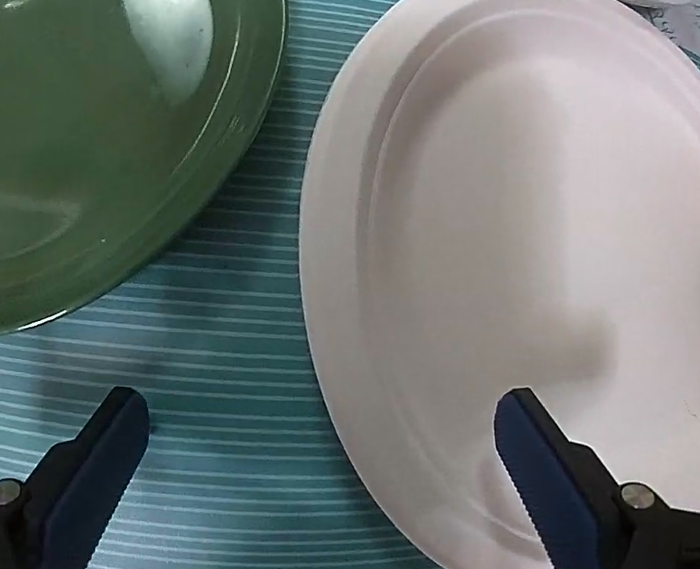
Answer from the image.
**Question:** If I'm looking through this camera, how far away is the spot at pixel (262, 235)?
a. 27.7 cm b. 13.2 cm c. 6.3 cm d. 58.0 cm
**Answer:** b.

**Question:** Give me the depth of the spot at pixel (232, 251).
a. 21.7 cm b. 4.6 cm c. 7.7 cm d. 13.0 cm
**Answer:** d.

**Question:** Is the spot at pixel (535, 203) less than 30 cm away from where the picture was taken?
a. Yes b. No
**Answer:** a.

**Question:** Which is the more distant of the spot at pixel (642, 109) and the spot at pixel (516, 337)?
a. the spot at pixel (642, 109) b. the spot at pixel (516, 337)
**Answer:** a.

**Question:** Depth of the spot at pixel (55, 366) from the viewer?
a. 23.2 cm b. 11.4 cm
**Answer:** b.

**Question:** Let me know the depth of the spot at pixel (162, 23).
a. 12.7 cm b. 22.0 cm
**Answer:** a.

